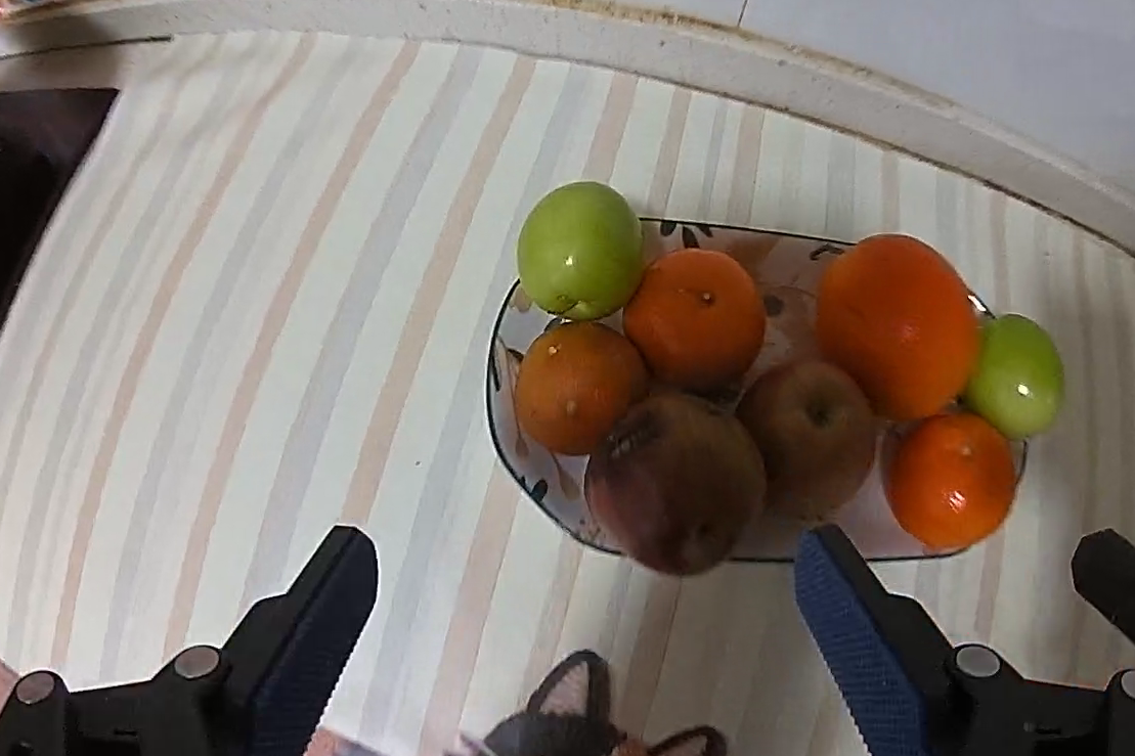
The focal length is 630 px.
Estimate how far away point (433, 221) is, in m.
0.324
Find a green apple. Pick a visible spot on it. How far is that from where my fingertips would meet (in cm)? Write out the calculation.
Where the fingertips would meet: at (581, 524), depth ~ 13.1 cm
Green apple: at (580, 264), depth ~ 24.0 cm
Forward = object depth - fingertip depth = 24.0 - 13.1 = 10.9 cm
Right of the fingertips ~ -0.1 cm
Down from the fingertips ~ -7.2 cm
Total distance = sqrt(forward**2 + right**2 + down**2) = sqrt(10.9**2 + (-0.1)**2 + (-7.2)**2) = 13.1 cm
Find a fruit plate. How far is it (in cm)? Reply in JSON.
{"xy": [785, 264], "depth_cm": 30.2}
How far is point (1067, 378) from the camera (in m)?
0.312
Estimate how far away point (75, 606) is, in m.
0.243
